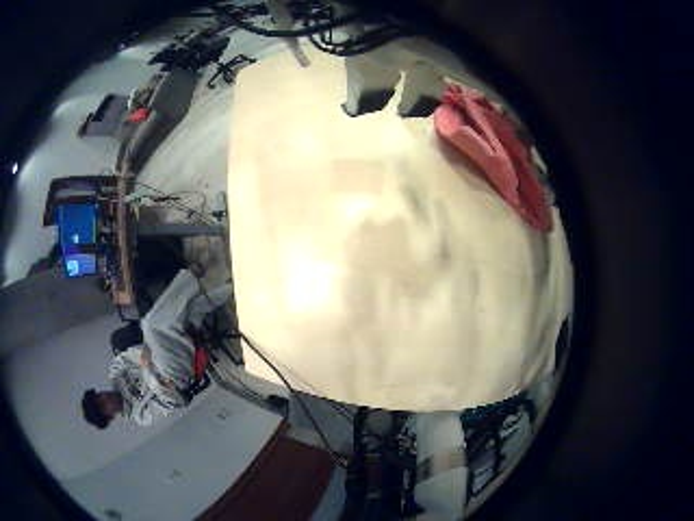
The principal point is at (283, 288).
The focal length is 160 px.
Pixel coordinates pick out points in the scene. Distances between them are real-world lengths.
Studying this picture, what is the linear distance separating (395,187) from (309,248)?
5.37 inches

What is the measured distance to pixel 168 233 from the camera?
77.9 centimetres

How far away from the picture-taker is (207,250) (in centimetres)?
141.3

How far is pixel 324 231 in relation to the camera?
202 millimetres

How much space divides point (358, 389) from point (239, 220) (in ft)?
1.136

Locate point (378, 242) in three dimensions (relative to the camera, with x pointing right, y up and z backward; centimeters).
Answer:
(11.4, 5.6, -17.3)

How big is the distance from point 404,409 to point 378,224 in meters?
0.294

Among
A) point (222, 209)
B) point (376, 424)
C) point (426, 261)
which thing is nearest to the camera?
point (426, 261)

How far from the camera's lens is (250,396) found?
1.484 m

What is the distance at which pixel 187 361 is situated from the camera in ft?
2.612

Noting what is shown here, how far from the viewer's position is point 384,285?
180mm

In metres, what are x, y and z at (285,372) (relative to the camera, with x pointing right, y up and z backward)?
(0.003, -0.158, -0.285)

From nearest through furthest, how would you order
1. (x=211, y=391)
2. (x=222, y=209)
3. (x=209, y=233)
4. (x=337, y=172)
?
(x=337, y=172), (x=209, y=233), (x=222, y=209), (x=211, y=391)

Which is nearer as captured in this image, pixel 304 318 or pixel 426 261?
pixel 426 261

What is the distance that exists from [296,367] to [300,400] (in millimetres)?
58

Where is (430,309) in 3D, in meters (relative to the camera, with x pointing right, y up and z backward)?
(0.183, -0.026, -0.157)

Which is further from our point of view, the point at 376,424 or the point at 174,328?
the point at 174,328

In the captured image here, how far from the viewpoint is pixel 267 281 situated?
25.9 centimetres

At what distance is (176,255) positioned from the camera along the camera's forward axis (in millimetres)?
1479

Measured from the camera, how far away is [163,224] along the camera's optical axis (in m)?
0.758

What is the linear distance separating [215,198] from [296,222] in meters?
1.416

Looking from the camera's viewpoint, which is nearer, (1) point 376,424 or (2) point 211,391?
(1) point 376,424

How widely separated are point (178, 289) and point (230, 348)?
0.922 meters
